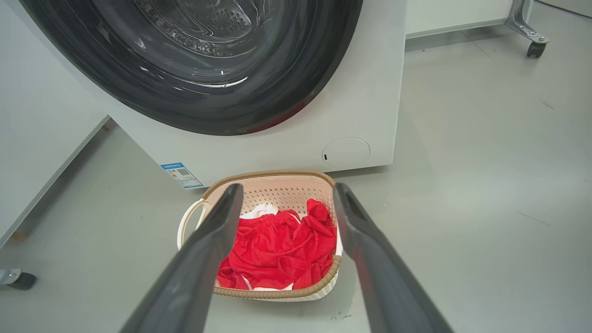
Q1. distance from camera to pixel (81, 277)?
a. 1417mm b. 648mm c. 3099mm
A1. b. 648mm

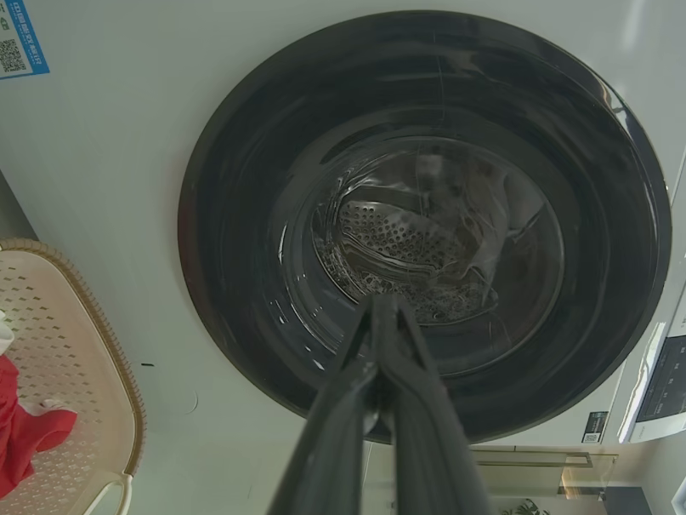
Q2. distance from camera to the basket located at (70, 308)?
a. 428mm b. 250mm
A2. a. 428mm

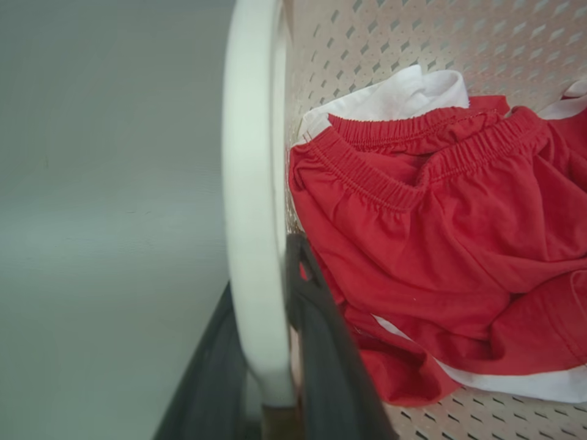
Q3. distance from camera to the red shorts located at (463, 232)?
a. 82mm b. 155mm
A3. b. 155mm

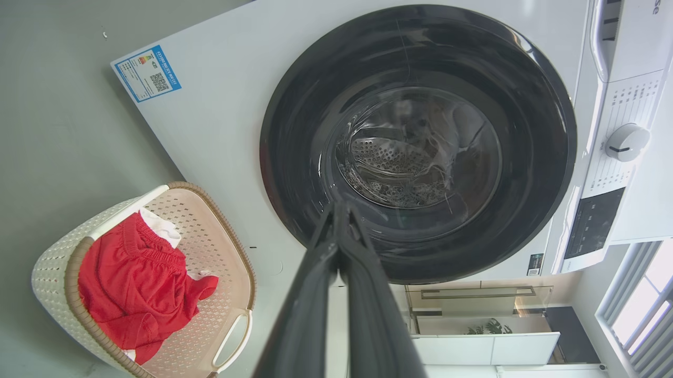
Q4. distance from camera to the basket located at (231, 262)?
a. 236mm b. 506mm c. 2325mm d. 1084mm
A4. b. 506mm

